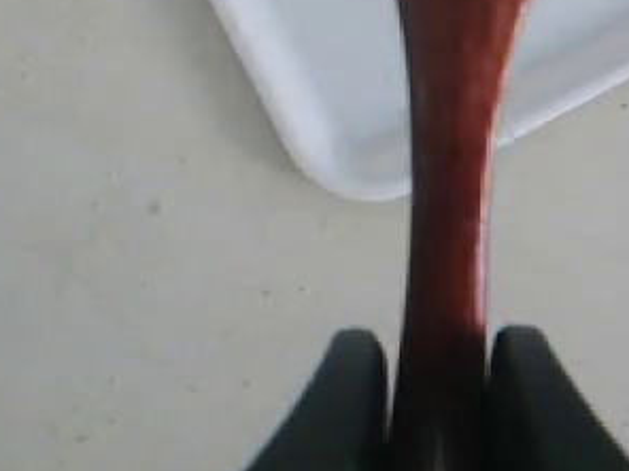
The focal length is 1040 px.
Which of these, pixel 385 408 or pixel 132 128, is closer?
pixel 385 408

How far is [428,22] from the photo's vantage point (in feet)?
0.32

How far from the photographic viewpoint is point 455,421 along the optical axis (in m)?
0.10

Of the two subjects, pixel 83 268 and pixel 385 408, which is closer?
pixel 385 408

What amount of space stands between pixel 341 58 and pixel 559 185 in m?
0.09

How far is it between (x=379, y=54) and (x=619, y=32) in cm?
9.0

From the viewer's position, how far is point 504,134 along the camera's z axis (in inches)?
14.35

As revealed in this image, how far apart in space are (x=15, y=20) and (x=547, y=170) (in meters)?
0.19

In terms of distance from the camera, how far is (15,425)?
1.207ft

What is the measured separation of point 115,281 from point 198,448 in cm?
6.3

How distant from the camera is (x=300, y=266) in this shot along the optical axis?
14.58 inches

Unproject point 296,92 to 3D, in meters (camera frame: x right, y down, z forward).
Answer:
(-0.007, -0.050, 0.366)

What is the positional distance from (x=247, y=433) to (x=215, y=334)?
0.115 feet

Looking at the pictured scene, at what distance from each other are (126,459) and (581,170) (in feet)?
0.60

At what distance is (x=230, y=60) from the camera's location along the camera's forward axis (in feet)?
1.22

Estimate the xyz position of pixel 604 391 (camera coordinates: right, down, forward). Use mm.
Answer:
(103, 56, 370)

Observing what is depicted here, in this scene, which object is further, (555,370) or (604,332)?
(604,332)

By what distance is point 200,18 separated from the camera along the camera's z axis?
0.37 metres

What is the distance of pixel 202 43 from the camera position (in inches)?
14.67

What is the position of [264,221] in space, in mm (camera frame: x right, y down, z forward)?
(-17, -5, 371)

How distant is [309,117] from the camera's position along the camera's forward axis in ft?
1.20
